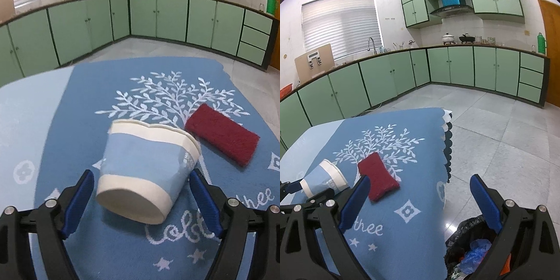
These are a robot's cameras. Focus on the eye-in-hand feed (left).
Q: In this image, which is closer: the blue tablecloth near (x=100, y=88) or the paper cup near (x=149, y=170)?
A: Should be the paper cup.
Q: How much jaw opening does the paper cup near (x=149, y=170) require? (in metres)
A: I'd put it at 0.063 metres.
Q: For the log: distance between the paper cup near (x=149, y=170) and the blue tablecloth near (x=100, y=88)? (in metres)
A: About 0.185 metres apart.
